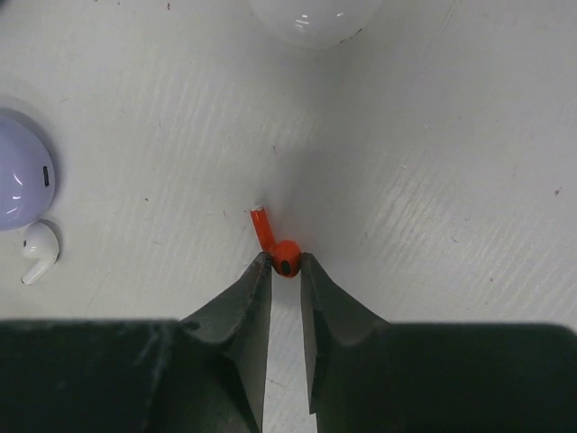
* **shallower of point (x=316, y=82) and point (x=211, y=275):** point (x=316, y=82)
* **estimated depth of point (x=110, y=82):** 142 mm
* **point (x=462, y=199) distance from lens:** 139 mm
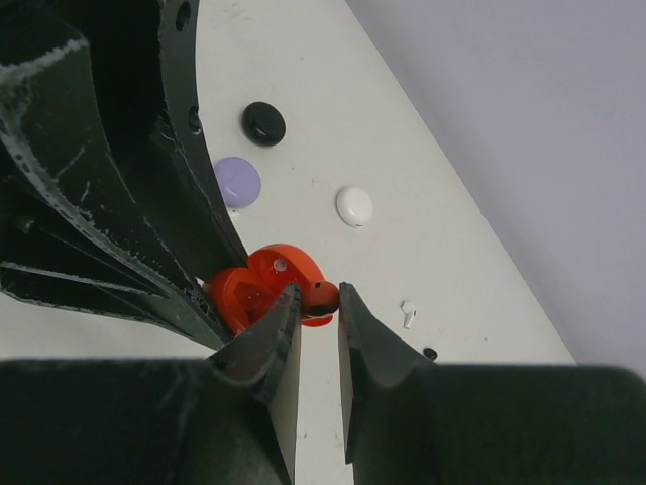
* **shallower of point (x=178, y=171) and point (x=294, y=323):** point (x=294, y=323)
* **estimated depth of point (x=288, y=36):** 504 mm
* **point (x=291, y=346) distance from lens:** 91 mm
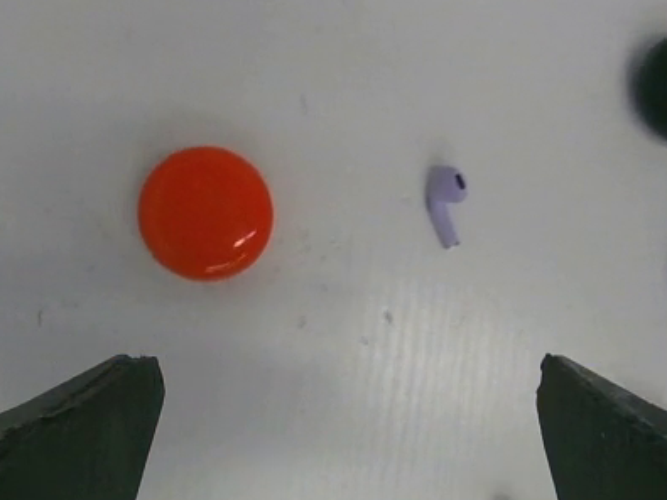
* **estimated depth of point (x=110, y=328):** 248 mm
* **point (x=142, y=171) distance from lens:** 252 mm
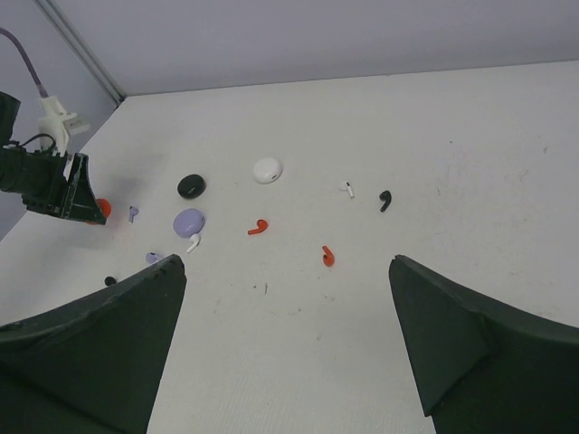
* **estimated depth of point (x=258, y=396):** 381 mm
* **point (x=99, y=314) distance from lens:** 83 mm
